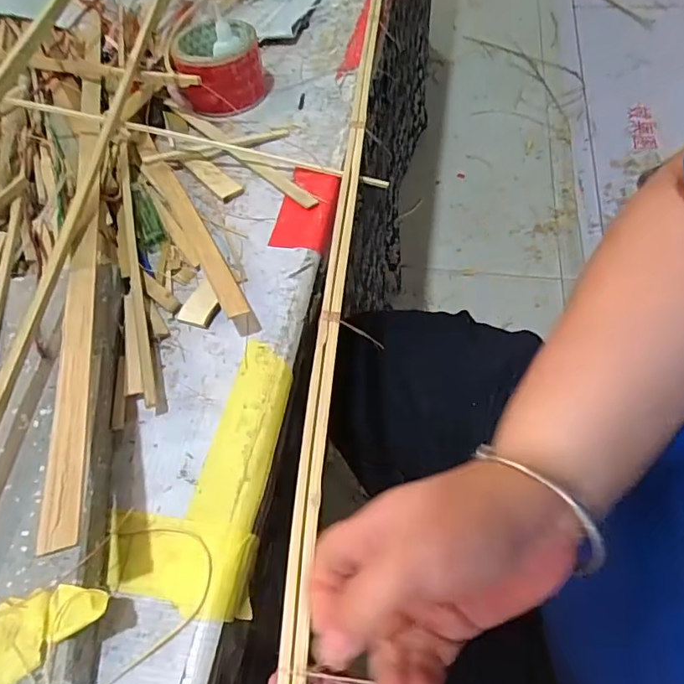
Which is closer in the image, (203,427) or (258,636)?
(203,427)

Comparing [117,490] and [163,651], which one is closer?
[163,651]

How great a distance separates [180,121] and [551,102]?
1.491 m

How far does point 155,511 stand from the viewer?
0.325 m

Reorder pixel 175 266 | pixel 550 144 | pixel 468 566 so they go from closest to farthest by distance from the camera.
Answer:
pixel 468 566 < pixel 175 266 < pixel 550 144

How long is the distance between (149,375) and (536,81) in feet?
5.820

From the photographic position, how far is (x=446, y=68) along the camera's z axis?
1.799 m

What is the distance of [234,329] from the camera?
0.403m

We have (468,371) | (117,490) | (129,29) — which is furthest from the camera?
(129,29)

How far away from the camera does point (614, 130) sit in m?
1.583

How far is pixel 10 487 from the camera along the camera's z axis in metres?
0.314

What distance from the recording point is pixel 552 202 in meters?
1.458

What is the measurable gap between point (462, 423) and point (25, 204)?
1.498 ft

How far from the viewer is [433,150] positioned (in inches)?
60.76

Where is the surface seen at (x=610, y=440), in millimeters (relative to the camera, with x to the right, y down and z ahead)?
(123, 45, 241)

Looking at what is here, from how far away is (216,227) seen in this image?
1.540 ft

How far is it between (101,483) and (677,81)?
2024 mm

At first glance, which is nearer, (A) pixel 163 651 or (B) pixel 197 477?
(A) pixel 163 651

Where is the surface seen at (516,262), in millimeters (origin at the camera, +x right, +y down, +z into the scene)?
(450, -204, 1358)

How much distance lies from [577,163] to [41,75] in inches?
55.53

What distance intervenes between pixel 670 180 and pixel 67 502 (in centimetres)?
36.2

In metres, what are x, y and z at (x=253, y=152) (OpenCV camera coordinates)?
(-0.085, -0.181, 0.504)

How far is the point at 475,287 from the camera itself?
1.331 metres
